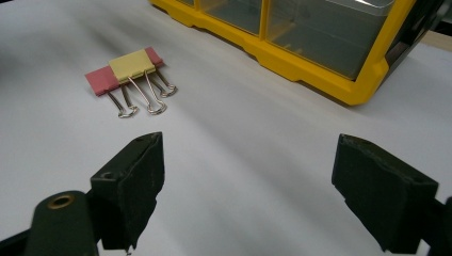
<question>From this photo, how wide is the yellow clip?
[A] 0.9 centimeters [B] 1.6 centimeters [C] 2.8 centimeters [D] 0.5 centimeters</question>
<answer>C</answer>
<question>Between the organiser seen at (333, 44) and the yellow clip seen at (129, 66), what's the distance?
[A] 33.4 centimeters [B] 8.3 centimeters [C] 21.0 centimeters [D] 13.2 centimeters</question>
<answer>C</answer>
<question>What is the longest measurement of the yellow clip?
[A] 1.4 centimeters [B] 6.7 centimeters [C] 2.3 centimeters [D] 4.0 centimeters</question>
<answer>D</answer>
